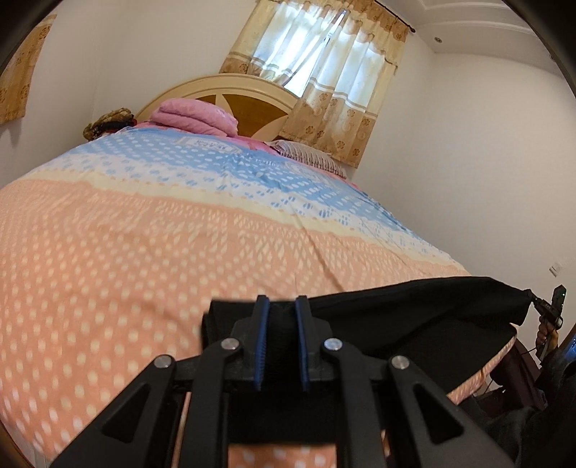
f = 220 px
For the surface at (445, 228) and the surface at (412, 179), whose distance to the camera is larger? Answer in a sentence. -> Of the surface at (445, 228) and the surface at (412, 179), the more distant from the viewpoint is the surface at (412, 179).
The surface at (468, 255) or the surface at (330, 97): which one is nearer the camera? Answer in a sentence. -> Of the surface at (468, 255) and the surface at (330, 97), the lower depth value goes to the surface at (468, 255).
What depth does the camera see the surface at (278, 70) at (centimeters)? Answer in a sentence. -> By my estimate, the surface at (278, 70) is 138 cm from the camera.
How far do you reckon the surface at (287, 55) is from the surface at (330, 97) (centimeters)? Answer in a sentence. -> The 3D distance between the surface at (287, 55) and the surface at (330, 97) comes to 52 cm.
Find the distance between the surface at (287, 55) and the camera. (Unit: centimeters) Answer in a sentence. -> By my estimate, the surface at (287, 55) is 130 cm from the camera.
